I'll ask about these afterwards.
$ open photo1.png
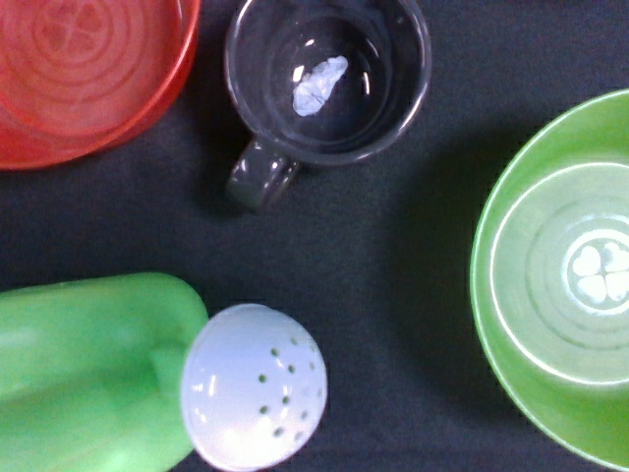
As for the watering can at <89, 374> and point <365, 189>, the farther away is point <365, 189>.
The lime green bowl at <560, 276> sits 22.8 centimeters from the camera.
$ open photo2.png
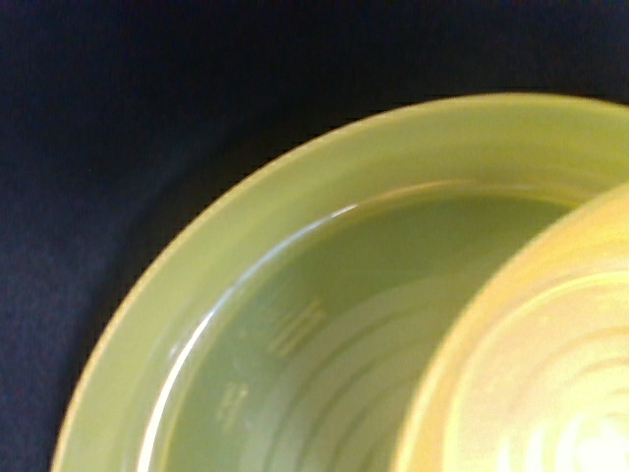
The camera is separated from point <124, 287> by 14.1 centimeters.
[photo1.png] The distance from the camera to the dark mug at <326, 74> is 22.0 centimeters.
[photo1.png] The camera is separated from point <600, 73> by 22.9 centimeters.
